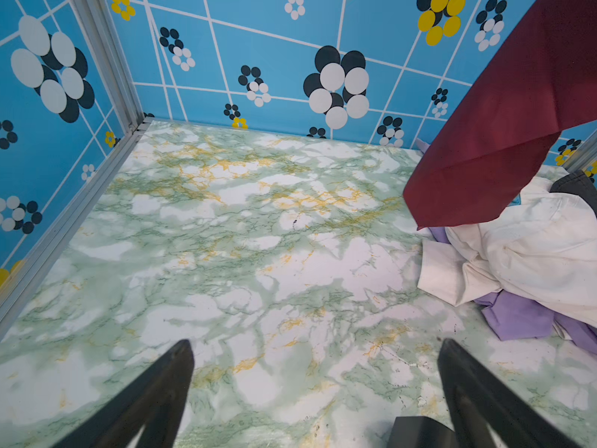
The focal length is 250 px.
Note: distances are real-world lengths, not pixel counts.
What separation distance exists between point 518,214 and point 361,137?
37.9 centimetres

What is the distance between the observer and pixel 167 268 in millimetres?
369

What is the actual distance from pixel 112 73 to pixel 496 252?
0.758 m

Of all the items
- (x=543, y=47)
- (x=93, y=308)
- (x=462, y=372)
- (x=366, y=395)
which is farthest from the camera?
(x=93, y=308)

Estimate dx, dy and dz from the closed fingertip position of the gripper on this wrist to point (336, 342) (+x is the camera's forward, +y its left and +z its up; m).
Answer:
(0.236, -0.047, -0.098)

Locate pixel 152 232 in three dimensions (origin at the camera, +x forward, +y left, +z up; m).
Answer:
(0.400, 0.223, -0.011)

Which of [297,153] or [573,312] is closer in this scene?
[573,312]

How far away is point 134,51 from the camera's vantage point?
0.505 m

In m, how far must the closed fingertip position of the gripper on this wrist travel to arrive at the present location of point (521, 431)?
0.061

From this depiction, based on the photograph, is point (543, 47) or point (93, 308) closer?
point (543, 47)

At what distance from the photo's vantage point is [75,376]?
28.5cm

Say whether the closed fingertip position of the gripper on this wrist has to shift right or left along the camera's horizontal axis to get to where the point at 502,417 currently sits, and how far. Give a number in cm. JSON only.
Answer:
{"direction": "right", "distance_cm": 4.6}

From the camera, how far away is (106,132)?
53.6 centimetres

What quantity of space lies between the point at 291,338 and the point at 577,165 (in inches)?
36.97

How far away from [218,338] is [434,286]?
0.327 meters

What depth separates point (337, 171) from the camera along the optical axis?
541mm

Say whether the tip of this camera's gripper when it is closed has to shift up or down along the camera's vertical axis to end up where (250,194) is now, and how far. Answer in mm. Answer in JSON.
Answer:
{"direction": "up", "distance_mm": 99}

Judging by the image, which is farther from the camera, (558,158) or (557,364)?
(558,158)

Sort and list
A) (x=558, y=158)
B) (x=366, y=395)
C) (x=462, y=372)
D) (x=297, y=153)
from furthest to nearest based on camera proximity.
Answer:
(x=558, y=158) > (x=297, y=153) > (x=366, y=395) > (x=462, y=372)

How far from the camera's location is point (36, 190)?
0.405 m

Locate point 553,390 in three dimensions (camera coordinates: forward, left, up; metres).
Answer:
(0.324, -0.337, -0.207)

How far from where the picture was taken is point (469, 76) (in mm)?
539

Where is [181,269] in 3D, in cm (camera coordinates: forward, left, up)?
(37.0, 16.4, -5.9)

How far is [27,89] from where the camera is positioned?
372 millimetres

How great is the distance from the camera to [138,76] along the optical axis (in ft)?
1.771

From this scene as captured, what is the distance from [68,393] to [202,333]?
0.127 meters

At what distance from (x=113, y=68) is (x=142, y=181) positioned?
0.239m
